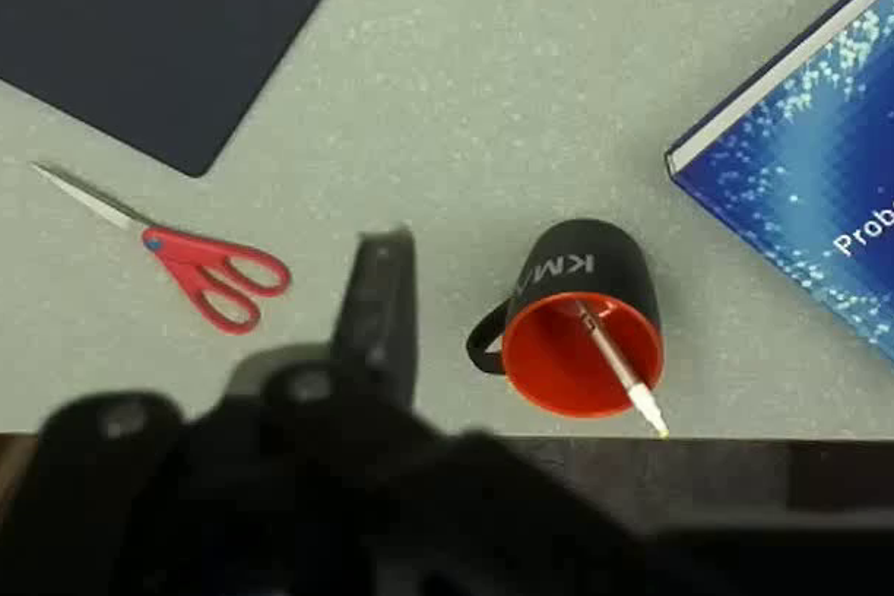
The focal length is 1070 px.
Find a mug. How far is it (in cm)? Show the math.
Pixel: (582, 266)
Edges: (532, 402), (640, 250)
Apparent size = √((640 - 532)² + (402 - 250)²) = 186 px
Actual size ≈ 10.7 cm
Depth = focal length × actual size / apparent size = 1070 × 10.7 / 186 = 61.6 cm
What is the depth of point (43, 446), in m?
0.105
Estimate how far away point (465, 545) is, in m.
0.086
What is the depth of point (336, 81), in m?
0.617
